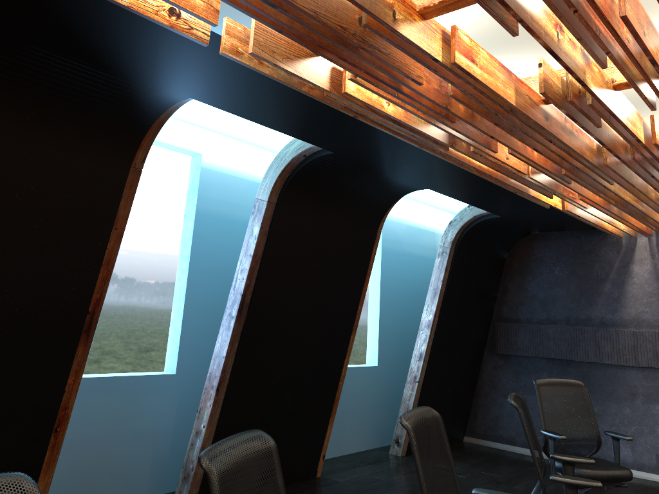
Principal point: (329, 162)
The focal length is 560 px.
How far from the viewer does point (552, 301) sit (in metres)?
8.05

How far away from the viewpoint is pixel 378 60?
286 cm

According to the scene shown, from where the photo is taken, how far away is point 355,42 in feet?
8.58

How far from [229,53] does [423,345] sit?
18.6 feet

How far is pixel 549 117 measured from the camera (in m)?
3.67

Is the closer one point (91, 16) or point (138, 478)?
point (91, 16)

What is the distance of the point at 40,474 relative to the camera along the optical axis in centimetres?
392

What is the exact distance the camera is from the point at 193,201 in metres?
5.98

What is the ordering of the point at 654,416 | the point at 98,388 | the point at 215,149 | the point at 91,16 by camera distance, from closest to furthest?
the point at 91,16, the point at 98,388, the point at 215,149, the point at 654,416

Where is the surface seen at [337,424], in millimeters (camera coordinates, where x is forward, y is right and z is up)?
(7108, 101, -3307)

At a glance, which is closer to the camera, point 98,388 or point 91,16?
point 91,16

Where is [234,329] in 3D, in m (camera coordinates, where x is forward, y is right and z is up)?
(5.00, -0.84, -1.48)

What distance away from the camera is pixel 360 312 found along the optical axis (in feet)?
20.5

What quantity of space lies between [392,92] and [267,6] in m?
1.03

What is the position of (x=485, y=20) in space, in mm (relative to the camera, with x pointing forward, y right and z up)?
(3608, 998, 909)

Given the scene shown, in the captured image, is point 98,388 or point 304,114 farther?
point 98,388

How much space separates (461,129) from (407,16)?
1357 mm

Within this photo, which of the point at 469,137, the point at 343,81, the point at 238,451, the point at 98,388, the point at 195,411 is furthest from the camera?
the point at 195,411

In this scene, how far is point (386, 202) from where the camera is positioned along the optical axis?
6.12m

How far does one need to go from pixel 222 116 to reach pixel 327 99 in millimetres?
2527

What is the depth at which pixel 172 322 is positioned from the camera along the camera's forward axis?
5711 millimetres

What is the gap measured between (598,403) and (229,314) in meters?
5.28

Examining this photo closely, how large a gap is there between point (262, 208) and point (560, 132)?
2.61 metres
